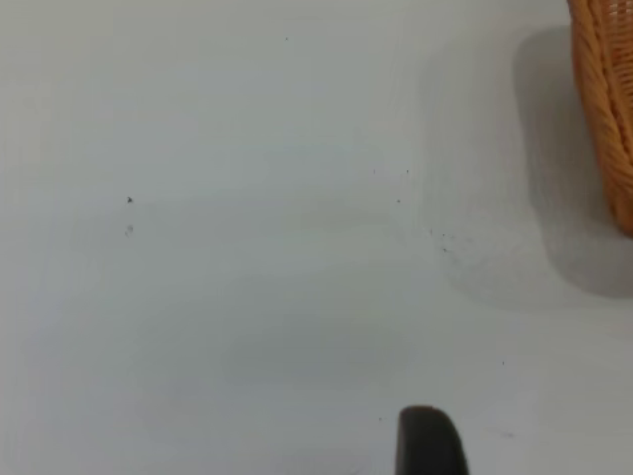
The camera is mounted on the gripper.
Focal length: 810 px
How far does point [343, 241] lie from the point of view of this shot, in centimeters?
The depth is 49.1 cm.

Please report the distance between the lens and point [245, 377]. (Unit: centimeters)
Looks like 44.7 cm.

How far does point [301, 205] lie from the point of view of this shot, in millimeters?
About 503 mm from the camera.

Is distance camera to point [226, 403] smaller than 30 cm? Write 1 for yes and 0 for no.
0

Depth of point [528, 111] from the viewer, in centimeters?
Its depth is about 54.0 cm.

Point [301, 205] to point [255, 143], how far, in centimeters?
5.6 cm

